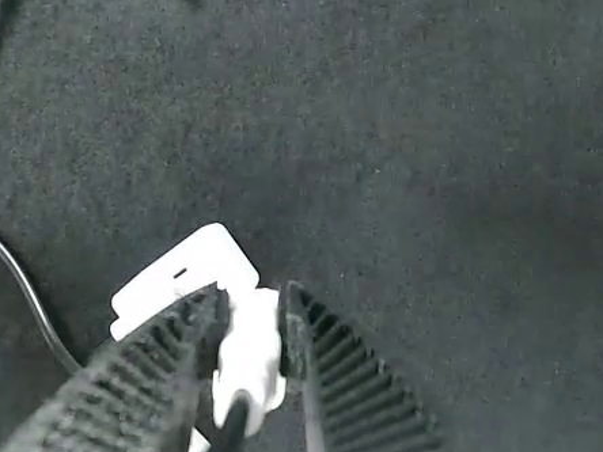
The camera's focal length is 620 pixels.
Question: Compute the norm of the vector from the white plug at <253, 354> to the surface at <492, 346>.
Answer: 143 mm

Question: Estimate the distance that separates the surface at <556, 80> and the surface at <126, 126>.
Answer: 166 mm

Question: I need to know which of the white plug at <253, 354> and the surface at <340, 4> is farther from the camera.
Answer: the surface at <340, 4>

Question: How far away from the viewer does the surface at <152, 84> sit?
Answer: 242 mm

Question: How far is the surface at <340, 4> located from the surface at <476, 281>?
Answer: 119 mm

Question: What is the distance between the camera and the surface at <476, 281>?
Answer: 236 mm

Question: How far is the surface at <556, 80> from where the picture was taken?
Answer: 234 mm

